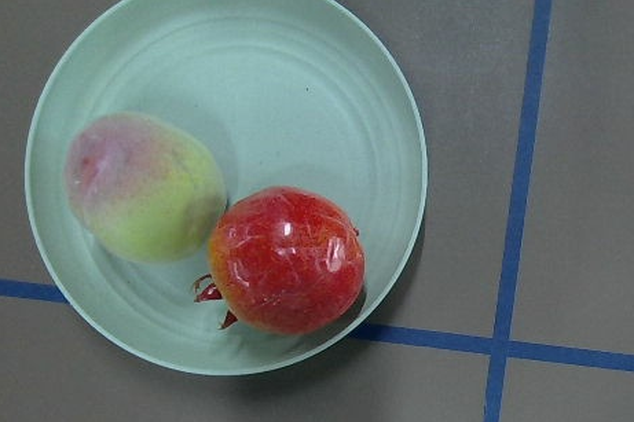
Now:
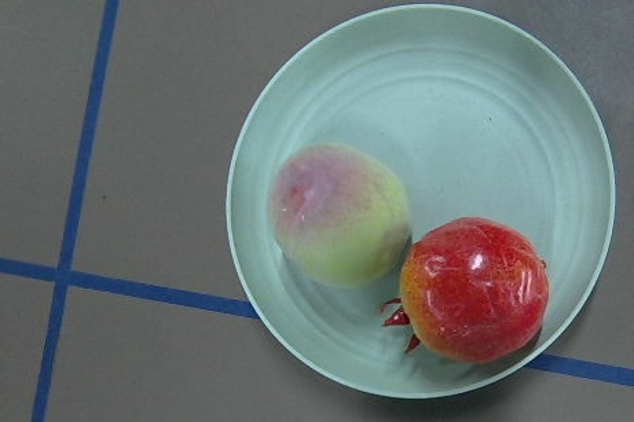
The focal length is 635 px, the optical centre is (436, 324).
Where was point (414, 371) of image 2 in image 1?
[240, 349]
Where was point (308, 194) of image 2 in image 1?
[101, 165]
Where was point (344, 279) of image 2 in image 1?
[149, 254]
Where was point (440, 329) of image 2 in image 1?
[248, 300]
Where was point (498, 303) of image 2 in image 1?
[302, 269]
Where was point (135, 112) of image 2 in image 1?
out of view
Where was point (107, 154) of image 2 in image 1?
out of view
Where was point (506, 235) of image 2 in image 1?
[312, 202]
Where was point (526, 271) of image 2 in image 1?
[333, 237]
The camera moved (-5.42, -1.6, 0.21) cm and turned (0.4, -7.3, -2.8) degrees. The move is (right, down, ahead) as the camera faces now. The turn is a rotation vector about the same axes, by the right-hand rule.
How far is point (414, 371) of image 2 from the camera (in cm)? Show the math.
In image 1: (240, 349)
Lens distortion: small
With the camera's turn undone = (240, 349) rotated by (-0.4, 7.3, 2.8) degrees = (325, 345)
Parallax in x = 325 - 414 = -89 px
Pixels from centre = 325 - 436 = -111 px
Depth = (focal length * move right - pixels from centre * move ahead) / parallax = (635 * (-5.42) - (-111) * 0.21) / (-89) = (-3441.7 - (-23.31)) / (-89) = -3418.39 / (-89) = 38.4 cm
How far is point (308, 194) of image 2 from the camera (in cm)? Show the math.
In image 1: (101, 165)
Lens distortion: small
With the camera's turn undone = (101, 165) rotated by (-0.4, 7.3, 2.8) degrees = (206, 165)
Parallax in x = 206 - 308 = -102 px
Pixels from centre = 206 - 436 = -230 px
Depth = (focal length * move right - pixels from centre * move ahead) / parallax = (635 * (-5.42) - (-230) * 0.21) / (-102) = (-3441.7 - (-48.3)) / (-102) = -3393.4 / (-102) = 33.3 cm
